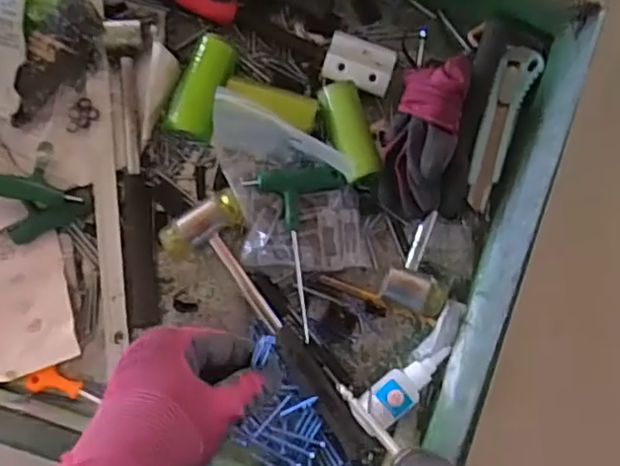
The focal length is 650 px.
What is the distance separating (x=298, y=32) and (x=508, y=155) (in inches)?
8.92

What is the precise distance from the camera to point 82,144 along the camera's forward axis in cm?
57.3

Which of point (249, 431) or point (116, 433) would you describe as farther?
point (249, 431)

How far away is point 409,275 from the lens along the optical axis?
563 millimetres

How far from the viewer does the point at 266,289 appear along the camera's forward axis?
57.4 cm

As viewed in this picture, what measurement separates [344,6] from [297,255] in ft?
0.811

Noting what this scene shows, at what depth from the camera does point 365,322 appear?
59.4 cm

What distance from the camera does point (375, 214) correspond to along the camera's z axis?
0.595 m

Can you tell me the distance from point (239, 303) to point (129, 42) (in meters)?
0.252

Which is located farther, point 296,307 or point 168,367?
point 296,307

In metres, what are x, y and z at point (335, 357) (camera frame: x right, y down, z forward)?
(0.022, 0.110, 0.571)

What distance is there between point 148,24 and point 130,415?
376mm

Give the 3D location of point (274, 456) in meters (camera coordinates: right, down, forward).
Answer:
(-0.031, 0.196, 0.568)

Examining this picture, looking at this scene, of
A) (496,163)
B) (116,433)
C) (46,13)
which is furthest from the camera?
(496,163)

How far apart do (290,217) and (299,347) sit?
114 millimetres

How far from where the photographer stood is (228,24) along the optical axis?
0.598 m

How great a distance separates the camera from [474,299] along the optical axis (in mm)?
564

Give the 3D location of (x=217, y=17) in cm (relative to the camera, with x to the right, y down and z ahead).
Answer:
(-8.3, -19.4, 58.3)

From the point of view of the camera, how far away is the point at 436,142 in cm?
53.8

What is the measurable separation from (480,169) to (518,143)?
4.3 cm

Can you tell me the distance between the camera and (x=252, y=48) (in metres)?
0.602

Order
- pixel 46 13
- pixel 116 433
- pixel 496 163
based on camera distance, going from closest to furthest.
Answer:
pixel 116 433 → pixel 46 13 → pixel 496 163

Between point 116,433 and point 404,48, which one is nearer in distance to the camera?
point 116,433
